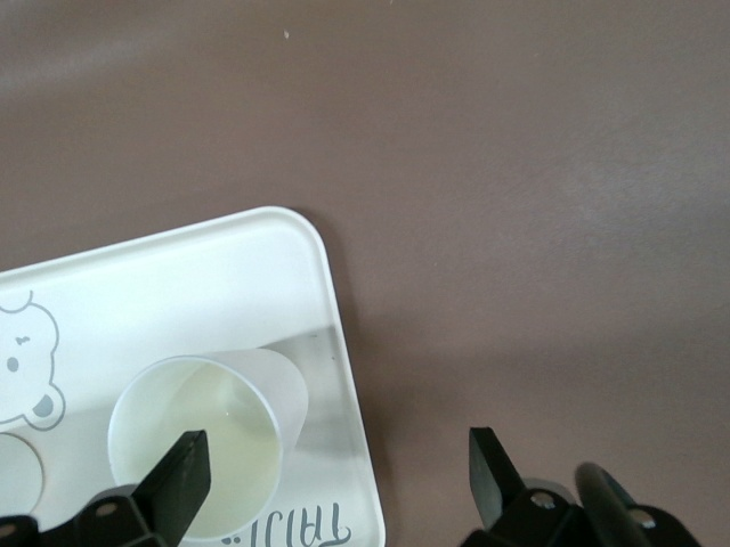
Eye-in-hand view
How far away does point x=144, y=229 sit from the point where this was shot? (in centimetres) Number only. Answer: 27.4
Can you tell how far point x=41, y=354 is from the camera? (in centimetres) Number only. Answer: 28.1
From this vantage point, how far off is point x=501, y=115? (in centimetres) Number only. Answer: 24.7
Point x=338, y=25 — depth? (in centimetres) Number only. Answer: 25.9
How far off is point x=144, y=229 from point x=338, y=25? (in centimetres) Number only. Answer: 17.1
